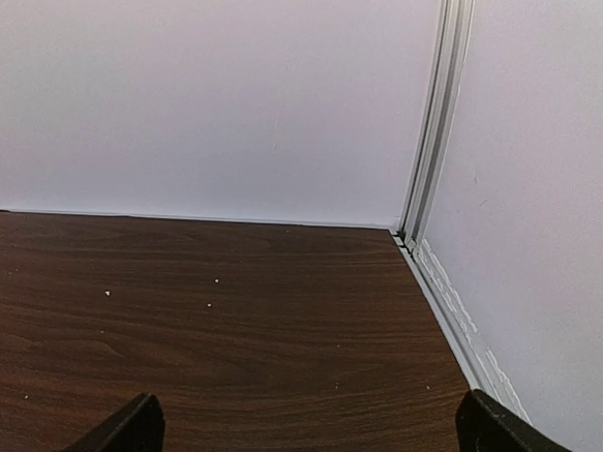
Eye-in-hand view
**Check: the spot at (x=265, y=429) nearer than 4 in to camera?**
No.

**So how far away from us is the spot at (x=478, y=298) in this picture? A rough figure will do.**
Roughly 34 cm.

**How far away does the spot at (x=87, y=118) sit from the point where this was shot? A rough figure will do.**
Roughly 40 cm.

